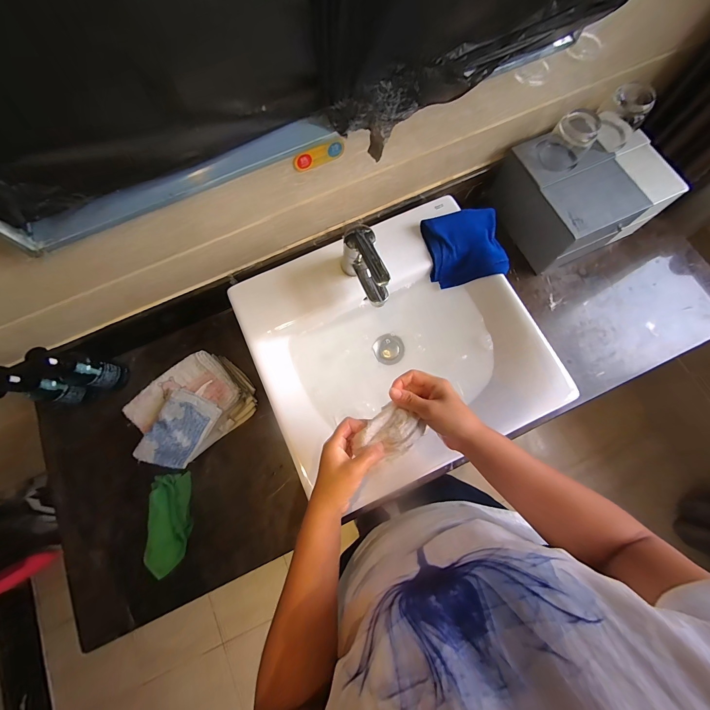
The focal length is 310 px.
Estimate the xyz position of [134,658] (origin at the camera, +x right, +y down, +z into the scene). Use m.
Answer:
(-0.799, 1.102, 1.137)

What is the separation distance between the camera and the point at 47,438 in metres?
0.631

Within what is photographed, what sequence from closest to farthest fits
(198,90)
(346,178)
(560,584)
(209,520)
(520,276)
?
(560,584), (198,90), (346,178), (209,520), (520,276)

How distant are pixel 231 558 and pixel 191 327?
0.464 metres

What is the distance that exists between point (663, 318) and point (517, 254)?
1.069 ft

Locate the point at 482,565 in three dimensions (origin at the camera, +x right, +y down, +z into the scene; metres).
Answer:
(0.103, 0.169, 0.252)

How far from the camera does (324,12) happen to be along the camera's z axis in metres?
0.298

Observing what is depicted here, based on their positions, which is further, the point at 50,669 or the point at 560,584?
the point at 50,669

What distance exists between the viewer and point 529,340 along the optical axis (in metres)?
0.543

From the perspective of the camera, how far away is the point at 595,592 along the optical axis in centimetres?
21.4

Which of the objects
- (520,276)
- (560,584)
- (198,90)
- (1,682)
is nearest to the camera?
(560,584)

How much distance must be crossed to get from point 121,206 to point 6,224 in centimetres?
10.9

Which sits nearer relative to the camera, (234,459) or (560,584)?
(560,584)

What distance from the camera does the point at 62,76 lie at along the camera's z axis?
27.6cm

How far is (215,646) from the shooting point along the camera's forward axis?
1.134 m

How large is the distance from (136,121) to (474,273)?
51.2 cm

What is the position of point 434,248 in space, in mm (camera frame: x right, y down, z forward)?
(143, -193, 565)

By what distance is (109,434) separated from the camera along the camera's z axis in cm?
66.0

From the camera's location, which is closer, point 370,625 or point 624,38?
point 370,625

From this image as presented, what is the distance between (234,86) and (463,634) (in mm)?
528

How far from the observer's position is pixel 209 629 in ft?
3.713

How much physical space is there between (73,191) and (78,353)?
0.346 meters

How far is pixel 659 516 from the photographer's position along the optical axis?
3.992 ft
